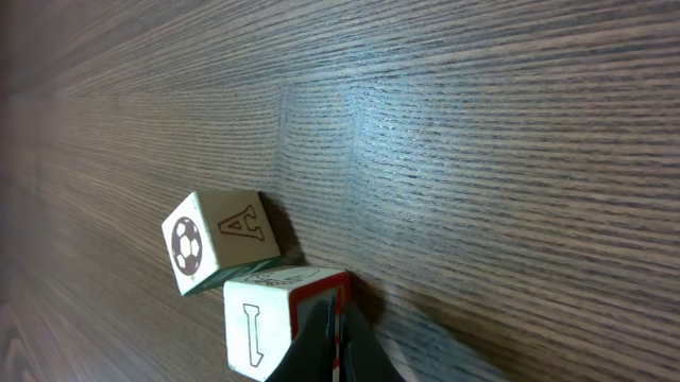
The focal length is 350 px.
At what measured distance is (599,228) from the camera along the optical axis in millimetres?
78

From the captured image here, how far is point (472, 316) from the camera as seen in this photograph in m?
0.095

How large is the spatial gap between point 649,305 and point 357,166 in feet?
0.267

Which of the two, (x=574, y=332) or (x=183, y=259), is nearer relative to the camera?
(x=574, y=332)

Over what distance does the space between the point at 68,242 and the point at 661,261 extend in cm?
38.5

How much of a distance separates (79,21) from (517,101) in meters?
0.347

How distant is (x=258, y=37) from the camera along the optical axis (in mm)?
148

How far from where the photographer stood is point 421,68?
0.339 feet

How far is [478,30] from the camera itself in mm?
93

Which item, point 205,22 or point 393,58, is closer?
point 393,58

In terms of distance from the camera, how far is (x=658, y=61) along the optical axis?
72mm

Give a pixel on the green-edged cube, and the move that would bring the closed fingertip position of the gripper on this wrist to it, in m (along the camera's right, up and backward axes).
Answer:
(218, 239), offset (-0.041, 0.018, -0.026)

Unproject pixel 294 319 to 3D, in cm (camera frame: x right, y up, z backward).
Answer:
(-1.2, -3.6, -9.5)

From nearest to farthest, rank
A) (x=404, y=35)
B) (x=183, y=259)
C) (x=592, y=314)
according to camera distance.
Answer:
(x=592, y=314)
(x=404, y=35)
(x=183, y=259)

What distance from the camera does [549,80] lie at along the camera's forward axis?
83 mm

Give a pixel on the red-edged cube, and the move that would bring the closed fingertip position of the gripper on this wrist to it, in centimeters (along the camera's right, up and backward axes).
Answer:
(278, 317), offset (-1.6, -0.1, -0.2)

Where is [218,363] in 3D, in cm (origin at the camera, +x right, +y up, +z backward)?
(-5.8, -8.4, -16.7)

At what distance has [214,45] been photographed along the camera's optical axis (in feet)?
0.551

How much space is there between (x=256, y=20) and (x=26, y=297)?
0.456 m
